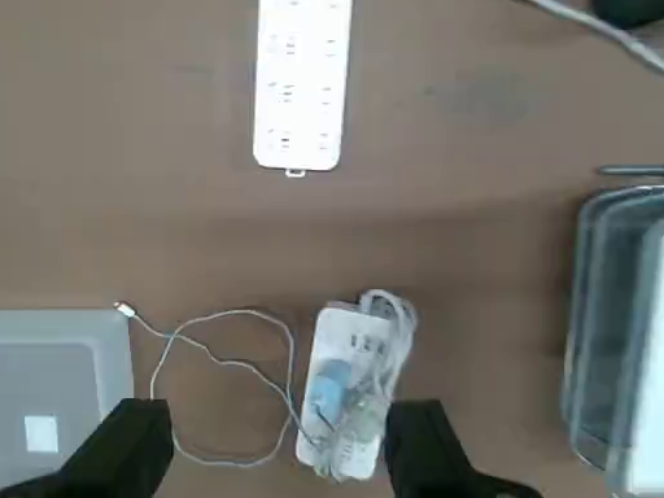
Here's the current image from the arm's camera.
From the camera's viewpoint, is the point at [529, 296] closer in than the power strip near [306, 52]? nope
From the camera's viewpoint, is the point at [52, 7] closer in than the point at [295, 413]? yep
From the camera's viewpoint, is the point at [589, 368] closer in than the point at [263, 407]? yep
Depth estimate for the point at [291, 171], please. That's 49.6 cm.
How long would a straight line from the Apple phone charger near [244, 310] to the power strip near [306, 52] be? Just about 26.2 cm.
